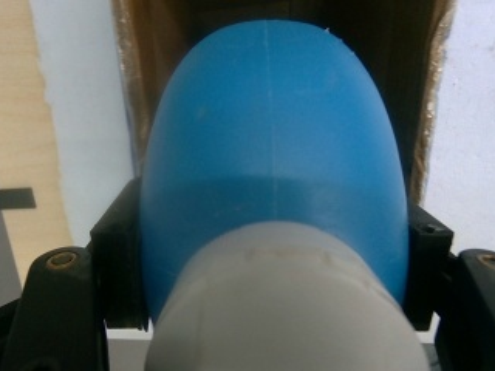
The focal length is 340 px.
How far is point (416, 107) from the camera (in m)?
0.107
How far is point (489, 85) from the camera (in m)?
0.249
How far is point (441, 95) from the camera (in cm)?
25.3
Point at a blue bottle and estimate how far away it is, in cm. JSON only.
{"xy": [271, 149], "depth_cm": 7.1}
